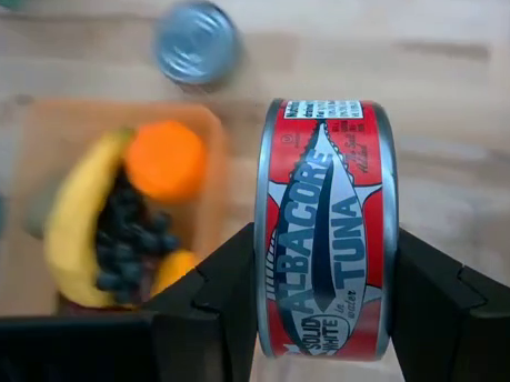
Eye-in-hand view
Input: Across the image, toward the tuna can at (328, 192), which way does the silver can at (197, 42) need to go? Left or right?
Output: right
Input: Tell me: is the silver can at (197, 42) closer to or farther from the camera than the tuna can at (328, 192)?
Output: farther
Input: vertically in the picture, does the tuna can at (328, 192) go down or up to reach the silver can at (197, 42)?
Output: up
Input: With fingers that open to 1.5 inches, is the silver can at (197, 42) too wide for the gripper to close around it? Yes or no?
Output: yes
Input: The gripper's maximum opening is 0.6 inches. Is the tuna can at (328, 192) narrow enough to go between the fingers? Yes or no?
Output: no
